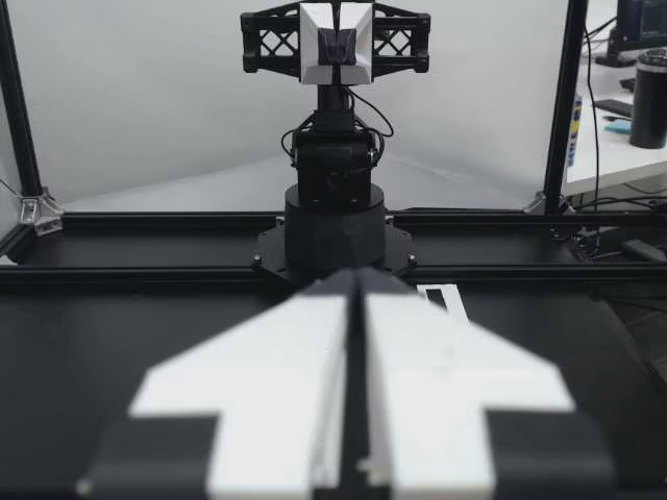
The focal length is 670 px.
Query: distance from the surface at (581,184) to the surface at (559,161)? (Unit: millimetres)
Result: 181
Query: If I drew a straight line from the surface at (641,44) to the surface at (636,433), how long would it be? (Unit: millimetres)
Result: 1375
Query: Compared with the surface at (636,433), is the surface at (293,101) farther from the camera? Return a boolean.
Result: True
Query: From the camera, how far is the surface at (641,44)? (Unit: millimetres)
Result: 1643
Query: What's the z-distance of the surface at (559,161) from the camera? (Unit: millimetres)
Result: 922
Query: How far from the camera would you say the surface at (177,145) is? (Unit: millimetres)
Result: 948
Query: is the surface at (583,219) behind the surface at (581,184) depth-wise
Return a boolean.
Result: False
